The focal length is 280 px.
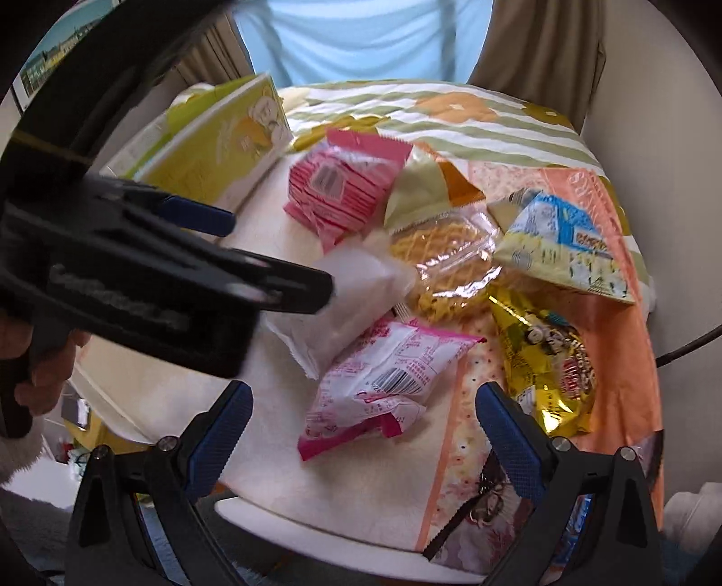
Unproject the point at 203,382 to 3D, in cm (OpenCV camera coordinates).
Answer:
(-13.2, 6.3, 19.9)

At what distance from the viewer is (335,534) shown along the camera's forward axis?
0.135 metres

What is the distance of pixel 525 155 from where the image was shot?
1.862ft

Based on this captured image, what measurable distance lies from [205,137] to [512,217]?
0.297m

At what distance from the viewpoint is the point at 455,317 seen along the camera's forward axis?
0.190 metres

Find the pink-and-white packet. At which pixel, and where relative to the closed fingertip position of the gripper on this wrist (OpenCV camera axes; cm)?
(384, 378), offset (1.0, 0.0, 0.8)

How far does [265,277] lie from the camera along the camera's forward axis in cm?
7.7

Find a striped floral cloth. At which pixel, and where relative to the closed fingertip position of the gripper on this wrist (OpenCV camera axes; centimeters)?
[451,112], offset (29.3, -67.1, 57.8)

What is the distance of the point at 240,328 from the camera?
0.071 metres

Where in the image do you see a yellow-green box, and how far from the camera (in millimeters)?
(217,139), 216 millimeters

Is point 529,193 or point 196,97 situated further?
point 196,97

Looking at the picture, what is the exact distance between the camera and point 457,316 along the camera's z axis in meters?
0.190

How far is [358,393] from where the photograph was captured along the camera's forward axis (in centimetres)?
13.6

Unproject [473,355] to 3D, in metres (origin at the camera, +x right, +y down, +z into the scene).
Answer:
(0.080, 0.035, 0.187)

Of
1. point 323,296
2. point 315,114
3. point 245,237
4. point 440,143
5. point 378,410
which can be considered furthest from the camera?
point 315,114

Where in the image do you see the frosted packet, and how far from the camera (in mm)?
(343,306), 173 mm

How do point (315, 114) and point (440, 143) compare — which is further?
point (315, 114)

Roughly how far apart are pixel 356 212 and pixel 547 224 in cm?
14.9

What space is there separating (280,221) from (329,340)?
0.167 meters

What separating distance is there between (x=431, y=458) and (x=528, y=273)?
5.40 inches

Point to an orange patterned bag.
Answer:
(609, 315)

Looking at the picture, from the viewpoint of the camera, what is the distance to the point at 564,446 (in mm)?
60
